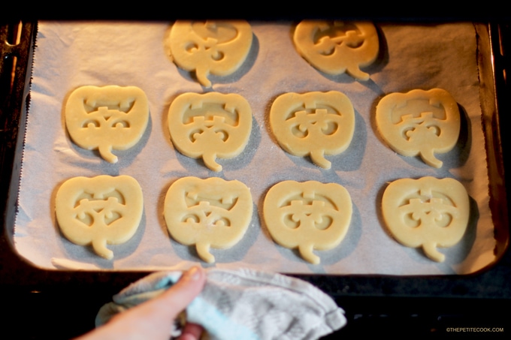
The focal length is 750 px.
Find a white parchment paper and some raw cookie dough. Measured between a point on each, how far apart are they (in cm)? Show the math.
White parchment paper: pixel (262, 153), depth ≈ 62.7 cm
Raw cookie dough: pixel (207, 213), depth ≈ 60.2 cm
Difference in the image plane ≈ 6.6 cm
Depth difference = 62.7 - 60.2 = 2.5 cm
Total distance = √(difference in the image plane² + depth difference²) = √(6.6² + 2.5²) = 7.1 cm
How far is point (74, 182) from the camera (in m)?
0.606
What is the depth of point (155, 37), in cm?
66.9
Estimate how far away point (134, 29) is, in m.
0.670
